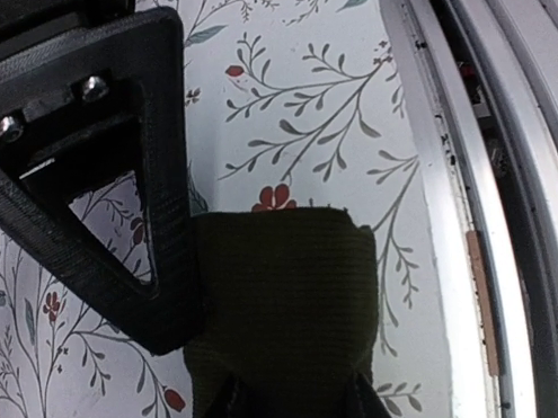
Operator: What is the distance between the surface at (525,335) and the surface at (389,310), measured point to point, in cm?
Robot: 5.5
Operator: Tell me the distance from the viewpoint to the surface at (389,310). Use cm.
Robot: 12.0
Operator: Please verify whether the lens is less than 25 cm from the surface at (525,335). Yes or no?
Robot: Yes
